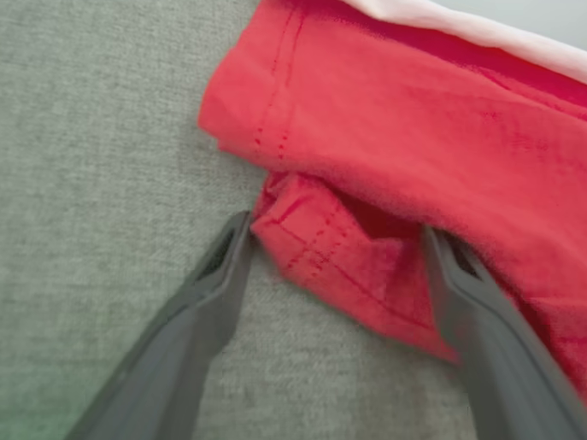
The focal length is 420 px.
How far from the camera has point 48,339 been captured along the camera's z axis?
72mm

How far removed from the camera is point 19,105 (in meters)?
0.09

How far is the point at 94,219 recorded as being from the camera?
0.276ft

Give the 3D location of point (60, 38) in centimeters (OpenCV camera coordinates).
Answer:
(-5.7, -4.5, 10.3)

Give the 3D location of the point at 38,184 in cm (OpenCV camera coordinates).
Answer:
(-4.9, -0.7, 8.4)

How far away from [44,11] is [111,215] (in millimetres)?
63

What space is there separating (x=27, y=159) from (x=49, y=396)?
0.148 feet

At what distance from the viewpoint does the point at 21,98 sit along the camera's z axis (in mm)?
91

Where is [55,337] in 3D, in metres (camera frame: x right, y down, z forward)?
(-0.039, 0.019, 0.073)

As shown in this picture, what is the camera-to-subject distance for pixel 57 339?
0.239 ft

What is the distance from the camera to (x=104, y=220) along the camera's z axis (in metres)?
0.09

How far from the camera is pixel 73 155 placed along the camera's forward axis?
3.48 inches

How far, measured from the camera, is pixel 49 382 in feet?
0.23

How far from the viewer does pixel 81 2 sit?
11.1 centimetres
